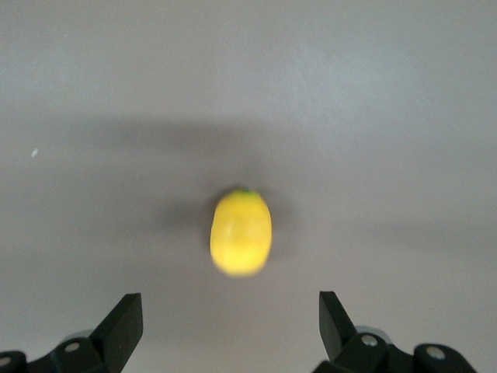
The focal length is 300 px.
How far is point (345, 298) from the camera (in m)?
0.359
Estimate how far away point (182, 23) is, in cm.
29.1
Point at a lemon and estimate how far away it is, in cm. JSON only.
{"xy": [241, 233], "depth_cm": 27.7}
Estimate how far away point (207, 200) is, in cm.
33.6
